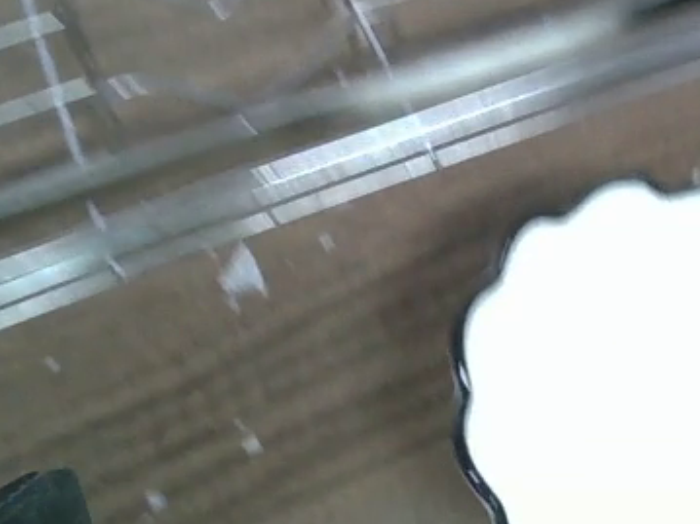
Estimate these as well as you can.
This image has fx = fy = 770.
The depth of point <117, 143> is 29.0 centimeters.
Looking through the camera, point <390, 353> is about 26.2 centimeters away.
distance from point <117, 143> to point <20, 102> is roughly 4.1 centimeters
